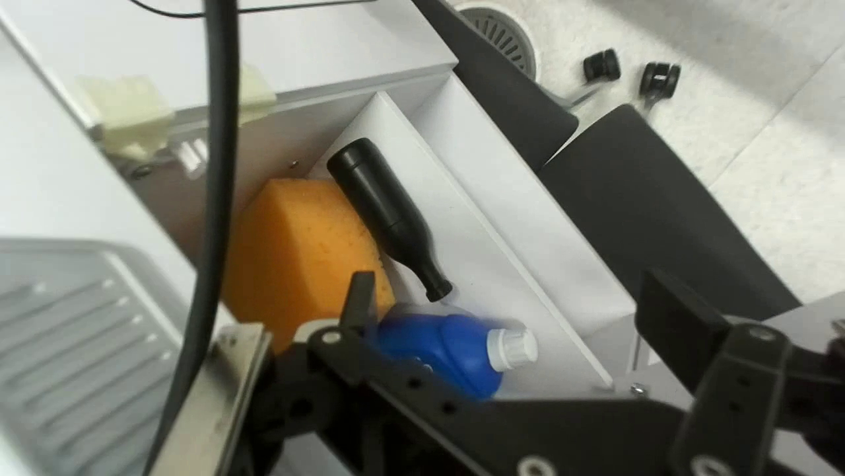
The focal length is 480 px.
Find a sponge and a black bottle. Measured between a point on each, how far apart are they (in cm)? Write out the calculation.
Sponge: pixel (300, 243), depth ≈ 27.3 cm
Black bottle: pixel (359, 169), depth ≈ 29.0 cm
Offset across the image ≈ 5.4 cm
Depth offset = 29.0 − 27.3 = 1.7 cm
Distance = √(offset across the image² + depth offset²) = √(5.4² + 1.7²) = 5.7 cm
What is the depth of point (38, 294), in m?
0.105
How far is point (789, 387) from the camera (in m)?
0.112
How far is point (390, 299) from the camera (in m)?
0.306
